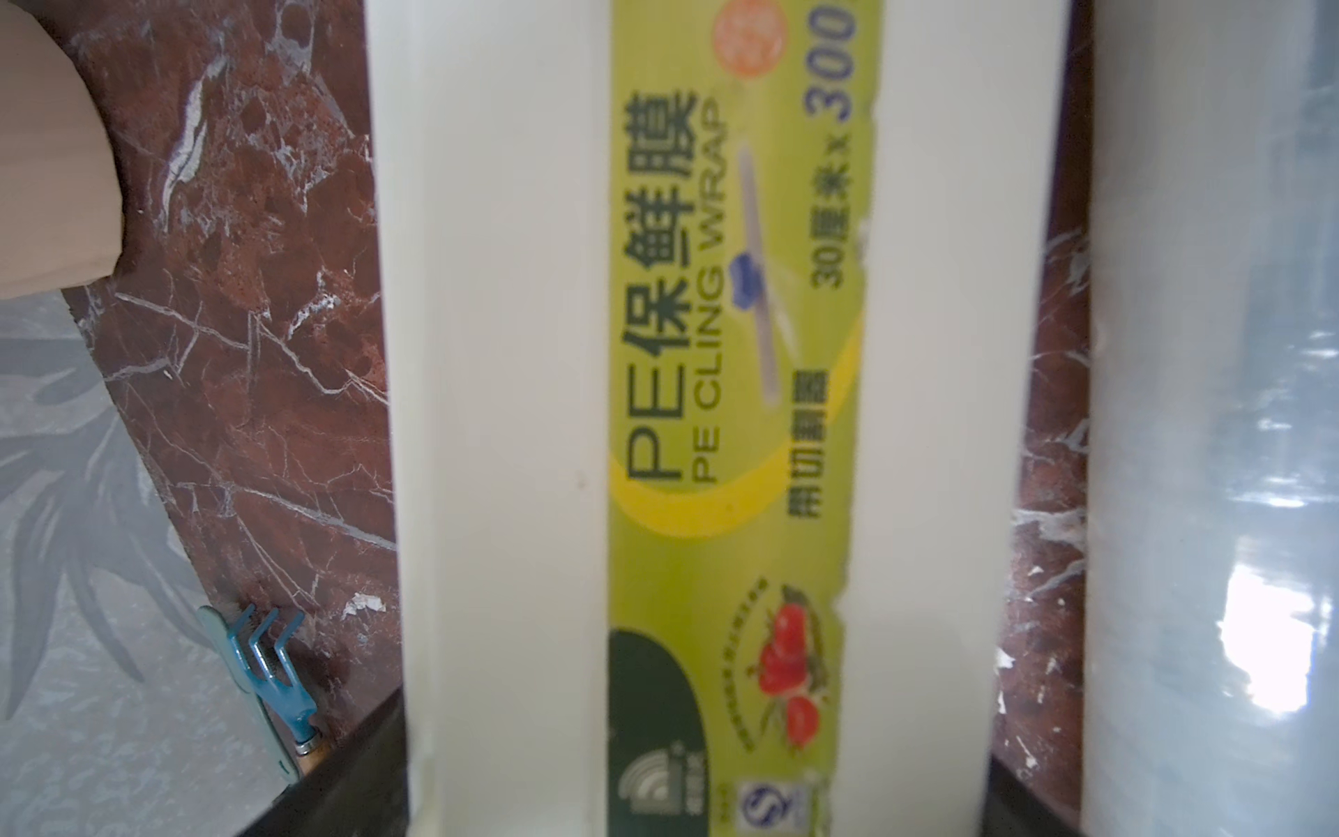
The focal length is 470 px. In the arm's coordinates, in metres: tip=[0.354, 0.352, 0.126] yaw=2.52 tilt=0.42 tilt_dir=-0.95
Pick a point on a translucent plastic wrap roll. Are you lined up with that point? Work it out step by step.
Translucent plastic wrap roll: pixel (1211, 725)
Spot straight below the gripper: (775, 465)
Gap right in the image: about 0.153 m
Gap up in the image: about -0.065 m
Image right, in the arm's axes = (cos(yaw), sin(yaw)) = (cos(2.52), sin(2.52)) = (-0.813, 0.582)
Image up, in the arm's axes = (-sin(yaw), cos(yaw)) = (-0.582, -0.813)
Move = gap right * image right + gap up * image up = 0.153 * (-0.813, 0.582) + (-0.065) * (-0.582, -0.813) = (-0.087, 0.142) m
New position = tip + move = (0.354, 0.352) + (-0.087, 0.142) = (0.267, 0.494) m
Distance to move = sqrt((-0.087)^2 + 0.142^2) = 0.167 m
Lined up (within 0.02 m)? 0.167 >= 0.02, so no
